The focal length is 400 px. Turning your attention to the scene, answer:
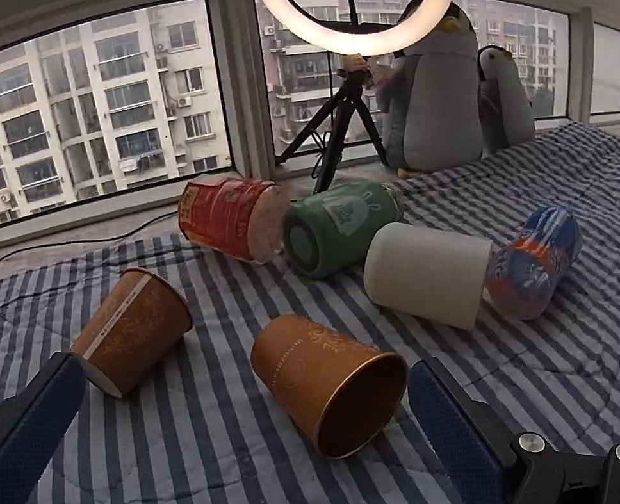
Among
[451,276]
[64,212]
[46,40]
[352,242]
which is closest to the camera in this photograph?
[451,276]

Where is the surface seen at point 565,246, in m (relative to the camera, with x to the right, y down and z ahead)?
(0.243, -0.003, 0.315)

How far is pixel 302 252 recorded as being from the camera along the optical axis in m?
0.385

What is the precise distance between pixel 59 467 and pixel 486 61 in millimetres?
839

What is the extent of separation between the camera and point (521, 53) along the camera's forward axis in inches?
29.89

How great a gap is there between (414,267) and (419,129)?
36.9cm

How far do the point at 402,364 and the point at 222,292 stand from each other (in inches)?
8.10

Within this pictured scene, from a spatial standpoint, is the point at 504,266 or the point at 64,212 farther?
the point at 64,212

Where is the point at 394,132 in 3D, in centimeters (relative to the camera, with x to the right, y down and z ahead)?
(14.2, -19.3, 61.7)

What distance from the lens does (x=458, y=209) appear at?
1.592 ft

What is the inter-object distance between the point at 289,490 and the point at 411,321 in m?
0.176

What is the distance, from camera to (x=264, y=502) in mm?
199

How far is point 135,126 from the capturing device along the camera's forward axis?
22.02 inches

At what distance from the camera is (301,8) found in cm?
46.0

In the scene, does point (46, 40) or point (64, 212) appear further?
point (64, 212)

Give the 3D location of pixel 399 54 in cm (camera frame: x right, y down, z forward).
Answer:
(15.8, -31.8, 58.0)

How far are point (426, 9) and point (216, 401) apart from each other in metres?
0.469

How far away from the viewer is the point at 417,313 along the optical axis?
313mm

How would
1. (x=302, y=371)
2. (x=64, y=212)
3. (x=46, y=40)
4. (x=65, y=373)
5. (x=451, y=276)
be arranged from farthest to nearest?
1. (x=64, y=212)
2. (x=46, y=40)
3. (x=451, y=276)
4. (x=302, y=371)
5. (x=65, y=373)

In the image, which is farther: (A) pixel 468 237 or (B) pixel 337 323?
(B) pixel 337 323

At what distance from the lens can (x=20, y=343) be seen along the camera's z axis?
1.011 ft

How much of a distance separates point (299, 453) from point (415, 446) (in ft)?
0.246

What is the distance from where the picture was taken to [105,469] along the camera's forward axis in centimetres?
21.0
